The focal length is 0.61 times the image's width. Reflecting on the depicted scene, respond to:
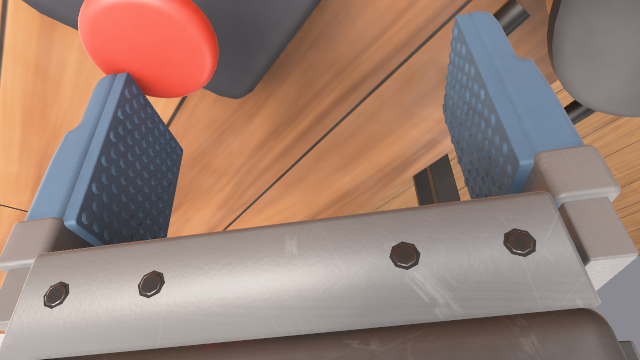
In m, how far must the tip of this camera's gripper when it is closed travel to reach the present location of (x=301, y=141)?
0.143

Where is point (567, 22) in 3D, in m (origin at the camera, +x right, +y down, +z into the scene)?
(0.078, -0.050, 0.125)

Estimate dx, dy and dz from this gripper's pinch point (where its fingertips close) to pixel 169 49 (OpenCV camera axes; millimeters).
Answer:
(-36, -9, -16)

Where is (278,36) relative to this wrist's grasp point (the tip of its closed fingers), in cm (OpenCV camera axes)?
(-1.1, -3.4, 4.3)

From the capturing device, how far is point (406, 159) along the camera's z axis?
0.290 metres

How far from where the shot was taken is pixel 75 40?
0.665 feet

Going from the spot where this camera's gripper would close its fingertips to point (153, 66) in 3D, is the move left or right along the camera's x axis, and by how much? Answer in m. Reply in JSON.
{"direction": "left", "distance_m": 0.042}

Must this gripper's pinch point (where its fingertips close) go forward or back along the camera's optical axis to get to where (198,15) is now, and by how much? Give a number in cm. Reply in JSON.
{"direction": "back", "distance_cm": 2.0}

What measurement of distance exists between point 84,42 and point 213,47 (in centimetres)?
3.5

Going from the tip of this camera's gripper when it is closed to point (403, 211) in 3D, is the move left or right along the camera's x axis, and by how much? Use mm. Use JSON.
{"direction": "right", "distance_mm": 22}

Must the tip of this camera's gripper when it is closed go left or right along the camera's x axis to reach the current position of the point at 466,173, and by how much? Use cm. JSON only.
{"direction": "right", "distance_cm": 5.0}

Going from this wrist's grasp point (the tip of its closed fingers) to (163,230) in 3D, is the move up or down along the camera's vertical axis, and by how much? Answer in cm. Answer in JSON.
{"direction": "down", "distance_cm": 4.4}

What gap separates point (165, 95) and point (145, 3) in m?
0.031

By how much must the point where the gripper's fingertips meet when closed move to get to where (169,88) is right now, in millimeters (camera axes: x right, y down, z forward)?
(-40, 0, -4)

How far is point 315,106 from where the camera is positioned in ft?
0.803

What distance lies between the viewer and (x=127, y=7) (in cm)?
10.2

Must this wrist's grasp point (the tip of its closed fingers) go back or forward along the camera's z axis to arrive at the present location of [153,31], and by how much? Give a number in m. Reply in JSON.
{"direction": "back", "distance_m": 0.021}

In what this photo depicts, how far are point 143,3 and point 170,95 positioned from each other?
1.23 inches

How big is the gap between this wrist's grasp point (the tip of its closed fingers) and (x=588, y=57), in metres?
0.100

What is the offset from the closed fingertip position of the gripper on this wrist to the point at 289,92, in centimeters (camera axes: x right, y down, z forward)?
(-1.1, -2.4, 10.7)
